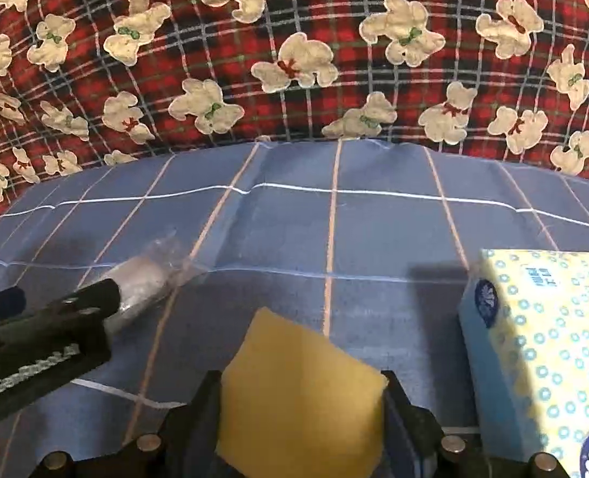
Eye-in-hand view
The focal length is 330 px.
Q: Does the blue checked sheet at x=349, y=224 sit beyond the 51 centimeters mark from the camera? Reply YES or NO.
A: NO
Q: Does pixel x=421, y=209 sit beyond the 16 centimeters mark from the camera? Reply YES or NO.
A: YES
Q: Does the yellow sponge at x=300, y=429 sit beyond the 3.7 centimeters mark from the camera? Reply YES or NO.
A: YES
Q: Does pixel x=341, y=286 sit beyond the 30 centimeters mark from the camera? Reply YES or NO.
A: NO
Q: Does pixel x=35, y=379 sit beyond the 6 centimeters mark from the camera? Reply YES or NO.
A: YES
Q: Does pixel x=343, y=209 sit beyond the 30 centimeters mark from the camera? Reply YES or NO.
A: NO
